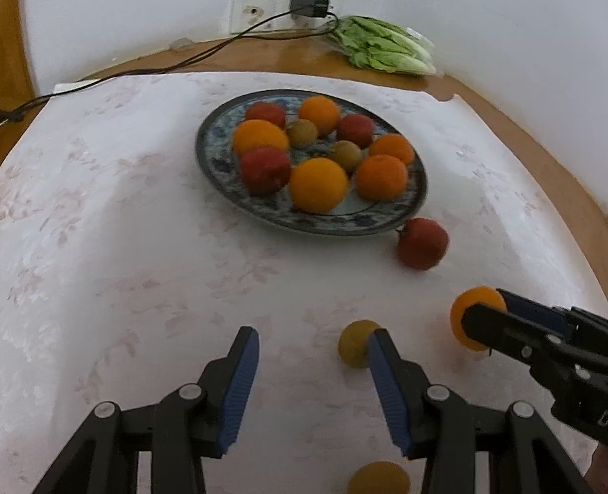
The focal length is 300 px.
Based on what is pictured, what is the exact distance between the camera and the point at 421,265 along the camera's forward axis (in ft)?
0.573

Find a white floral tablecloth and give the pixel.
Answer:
(106, 266)

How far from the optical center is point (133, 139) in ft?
0.687

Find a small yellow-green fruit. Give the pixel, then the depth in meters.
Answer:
[356,342], 0.130 meters

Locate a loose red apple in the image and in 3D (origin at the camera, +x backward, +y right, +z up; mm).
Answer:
(422,243), at (-168, 71, 3)

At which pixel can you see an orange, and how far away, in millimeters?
(468, 298), 134 millimeters

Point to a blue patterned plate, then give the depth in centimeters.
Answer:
[217, 169], 18.6 centimeters

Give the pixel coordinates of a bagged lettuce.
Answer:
(385, 45)

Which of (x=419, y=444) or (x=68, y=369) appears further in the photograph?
(x=68, y=369)

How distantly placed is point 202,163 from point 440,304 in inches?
6.93

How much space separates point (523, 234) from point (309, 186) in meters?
0.225

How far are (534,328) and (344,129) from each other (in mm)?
191

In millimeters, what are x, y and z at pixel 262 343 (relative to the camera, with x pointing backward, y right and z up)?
(-139, -21, -47)

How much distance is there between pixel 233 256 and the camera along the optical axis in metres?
0.164

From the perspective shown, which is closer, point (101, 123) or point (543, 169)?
point (101, 123)

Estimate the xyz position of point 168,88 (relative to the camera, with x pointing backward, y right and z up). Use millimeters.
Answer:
(-274, -153, 179)

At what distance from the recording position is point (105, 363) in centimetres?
11.3

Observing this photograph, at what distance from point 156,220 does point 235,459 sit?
140 mm

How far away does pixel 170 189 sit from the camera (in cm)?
18.4

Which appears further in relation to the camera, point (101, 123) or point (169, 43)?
point (169, 43)

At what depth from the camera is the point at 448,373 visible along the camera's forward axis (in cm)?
14.5

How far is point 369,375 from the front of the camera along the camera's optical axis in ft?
0.454

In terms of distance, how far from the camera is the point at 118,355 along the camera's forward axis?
0.386 feet
